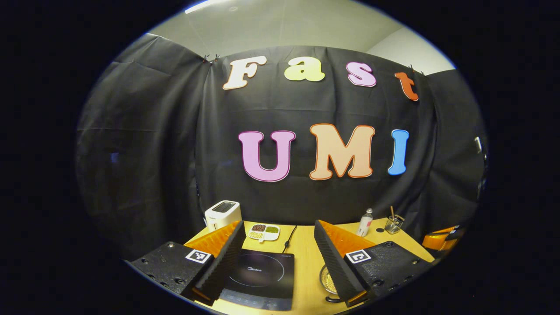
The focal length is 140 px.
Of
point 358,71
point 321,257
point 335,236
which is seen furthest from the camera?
point 358,71

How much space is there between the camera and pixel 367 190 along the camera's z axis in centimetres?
63.1

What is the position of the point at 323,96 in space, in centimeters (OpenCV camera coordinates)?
(21.8, -37.4, 62.7)

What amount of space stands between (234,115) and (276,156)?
0.364m

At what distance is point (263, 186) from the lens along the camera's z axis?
729 millimetres

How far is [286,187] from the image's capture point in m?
0.705

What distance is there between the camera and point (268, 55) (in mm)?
660

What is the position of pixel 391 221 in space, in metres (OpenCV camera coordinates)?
(0.578, 0.362, 0.490)

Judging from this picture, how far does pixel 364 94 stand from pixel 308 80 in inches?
12.55

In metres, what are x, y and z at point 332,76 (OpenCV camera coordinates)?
(0.281, -0.520, 0.604)

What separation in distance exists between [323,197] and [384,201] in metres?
0.388

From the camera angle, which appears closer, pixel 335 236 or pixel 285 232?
pixel 335 236

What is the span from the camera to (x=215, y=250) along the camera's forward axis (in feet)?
0.240

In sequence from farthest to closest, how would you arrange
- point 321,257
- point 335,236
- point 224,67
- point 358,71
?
point 224,67, point 358,71, point 321,257, point 335,236

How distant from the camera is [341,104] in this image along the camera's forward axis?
61.3 centimetres

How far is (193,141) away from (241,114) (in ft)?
1.296

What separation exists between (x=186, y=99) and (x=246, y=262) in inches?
40.68

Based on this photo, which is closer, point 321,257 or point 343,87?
point 321,257

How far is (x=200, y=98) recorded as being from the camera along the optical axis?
77.4cm

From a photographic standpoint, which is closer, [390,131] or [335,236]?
[335,236]

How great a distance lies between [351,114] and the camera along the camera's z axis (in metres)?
0.608

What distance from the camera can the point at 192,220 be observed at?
76.8 centimetres

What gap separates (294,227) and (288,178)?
0.318 meters
